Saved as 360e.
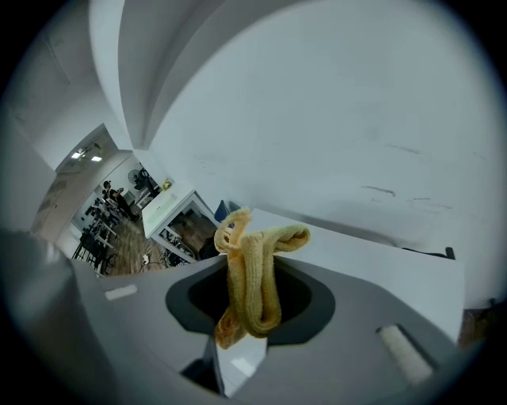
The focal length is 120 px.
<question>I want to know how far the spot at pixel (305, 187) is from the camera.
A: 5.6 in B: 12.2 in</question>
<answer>B</answer>
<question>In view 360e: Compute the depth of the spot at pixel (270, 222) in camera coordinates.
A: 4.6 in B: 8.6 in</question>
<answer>B</answer>
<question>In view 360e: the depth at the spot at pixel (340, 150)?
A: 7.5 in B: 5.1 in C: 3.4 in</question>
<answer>A</answer>
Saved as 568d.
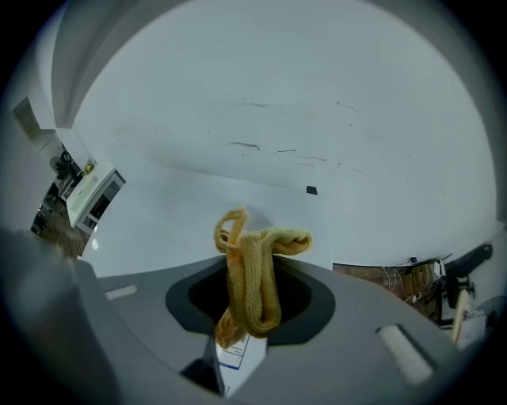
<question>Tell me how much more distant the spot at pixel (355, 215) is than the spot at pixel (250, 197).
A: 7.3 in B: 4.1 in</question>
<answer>A</answer>
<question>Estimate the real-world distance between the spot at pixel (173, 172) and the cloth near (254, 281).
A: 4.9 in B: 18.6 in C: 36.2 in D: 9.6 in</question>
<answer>D</answer>
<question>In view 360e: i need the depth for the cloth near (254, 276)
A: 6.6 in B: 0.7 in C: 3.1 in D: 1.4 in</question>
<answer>C</answer>
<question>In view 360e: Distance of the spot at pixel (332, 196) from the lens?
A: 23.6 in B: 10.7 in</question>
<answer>B</answer>
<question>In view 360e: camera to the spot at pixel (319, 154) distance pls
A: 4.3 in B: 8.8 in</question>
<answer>B</answer>
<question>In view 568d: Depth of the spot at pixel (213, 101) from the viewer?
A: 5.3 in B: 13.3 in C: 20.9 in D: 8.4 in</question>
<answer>D</answer>
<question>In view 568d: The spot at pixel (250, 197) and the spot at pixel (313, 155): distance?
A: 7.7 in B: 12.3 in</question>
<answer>A</answer>
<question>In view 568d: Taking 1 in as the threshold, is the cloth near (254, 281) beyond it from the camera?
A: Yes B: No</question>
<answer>A</answer>
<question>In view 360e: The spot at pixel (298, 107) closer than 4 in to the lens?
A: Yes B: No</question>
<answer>B</answer>
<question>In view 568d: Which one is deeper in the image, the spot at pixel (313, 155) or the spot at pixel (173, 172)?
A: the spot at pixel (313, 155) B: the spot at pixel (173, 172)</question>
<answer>A</answer>
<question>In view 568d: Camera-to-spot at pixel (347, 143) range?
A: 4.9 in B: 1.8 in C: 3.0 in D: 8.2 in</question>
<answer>D</answer>
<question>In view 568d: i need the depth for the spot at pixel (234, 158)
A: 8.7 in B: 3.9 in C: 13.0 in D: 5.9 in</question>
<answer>C</answer>
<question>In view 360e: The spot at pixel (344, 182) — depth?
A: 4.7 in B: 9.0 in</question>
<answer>B</answer>
